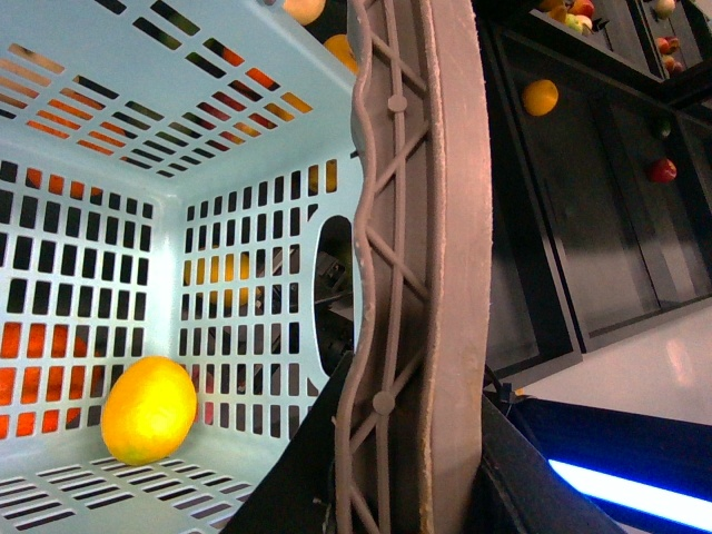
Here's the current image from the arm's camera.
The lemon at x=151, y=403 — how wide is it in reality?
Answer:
~5.7 centimetres
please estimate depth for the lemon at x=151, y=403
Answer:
~29.0 centimetres
